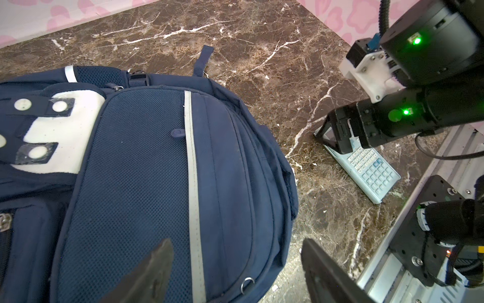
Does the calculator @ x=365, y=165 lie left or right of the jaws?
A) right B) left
A
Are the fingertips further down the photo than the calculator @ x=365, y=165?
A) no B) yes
B
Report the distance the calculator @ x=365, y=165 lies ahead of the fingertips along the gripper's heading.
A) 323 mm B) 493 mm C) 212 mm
C
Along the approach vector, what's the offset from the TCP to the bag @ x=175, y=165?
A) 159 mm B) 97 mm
B
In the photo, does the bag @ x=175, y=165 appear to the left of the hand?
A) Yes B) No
A
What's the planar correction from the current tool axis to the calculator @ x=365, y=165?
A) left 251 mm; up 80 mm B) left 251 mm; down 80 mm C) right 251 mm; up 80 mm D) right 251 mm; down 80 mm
D
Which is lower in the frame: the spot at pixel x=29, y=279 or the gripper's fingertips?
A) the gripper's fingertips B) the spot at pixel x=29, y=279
B
